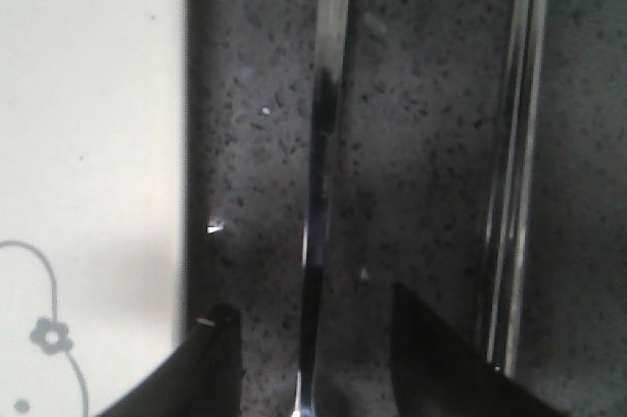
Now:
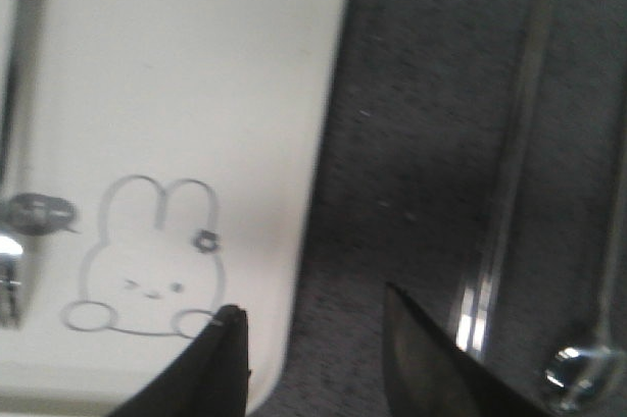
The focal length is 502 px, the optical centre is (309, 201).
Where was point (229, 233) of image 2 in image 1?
[81, 321]
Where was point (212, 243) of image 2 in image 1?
[61, 337]
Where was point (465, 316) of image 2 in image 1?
out of view
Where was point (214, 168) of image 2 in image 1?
[46, 222]
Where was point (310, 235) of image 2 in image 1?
[208, 309]
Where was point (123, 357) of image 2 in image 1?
out of view
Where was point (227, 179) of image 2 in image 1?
[67, 237]
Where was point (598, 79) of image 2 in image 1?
out of view
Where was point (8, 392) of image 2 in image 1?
out of view
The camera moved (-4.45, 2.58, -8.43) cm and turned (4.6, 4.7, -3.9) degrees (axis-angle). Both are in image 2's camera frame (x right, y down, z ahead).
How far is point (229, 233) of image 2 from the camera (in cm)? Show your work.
Same point in image 1: (81, 321)
Lens distortion: small
Corrected for the turn = (81, 321) rotated by (-4.6, -4.7, 3.9) degrees = (14, 352)
Parallax in x = 14 − 229 = -215 px
Pixels from centre = 14 − 309 = -295 px
Depth = (focal length × move right − pixels from centre × move ahead) ÷ parallax = (502 × (-4.45) − (-295) × (-8.43)) ÷ (-215) = (-2233.9 − 2486.85) ÷ (-215) = -4720.75 ÷ (-215) = 22.0 cm
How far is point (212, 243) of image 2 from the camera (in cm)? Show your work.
Same point in image 1: (61, 337)
Lens distortion: small
Corrected for the turn = (61, 337) rotated by (-4.6, -4.7, 3.9) degrees = (-11, 369)
Parallax in x = -11 − 212 = -223 px
Pixels from centre = -11 − 309 = -320 px
Depth = (focal length × move right − pixels from centre × move ahead) ÷ parallax = (502 × (-4.45) − (-320) × (-8.43)) ÷ (-223) = (-2233.9 − 2697.6) ÷ (-223) = -4931.5 ÷ (-223) = 22.1 cm
